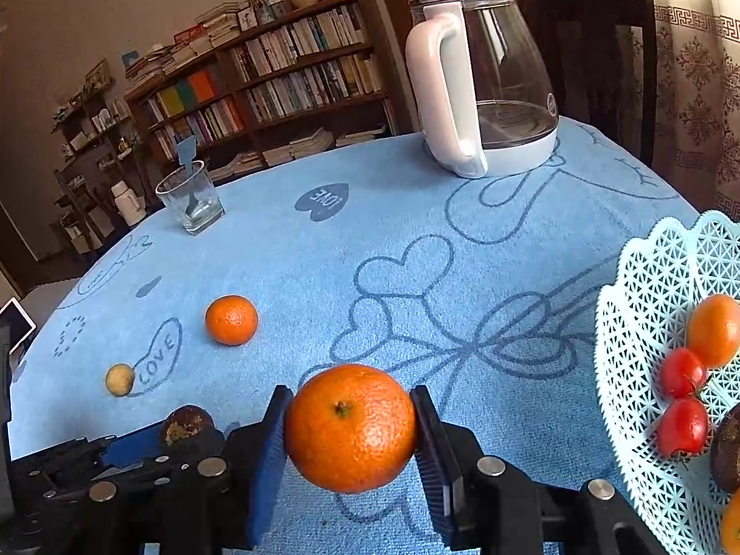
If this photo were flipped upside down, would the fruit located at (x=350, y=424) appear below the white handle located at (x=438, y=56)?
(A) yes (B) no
B
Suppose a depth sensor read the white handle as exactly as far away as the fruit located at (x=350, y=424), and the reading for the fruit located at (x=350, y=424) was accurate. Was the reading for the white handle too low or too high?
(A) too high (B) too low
B
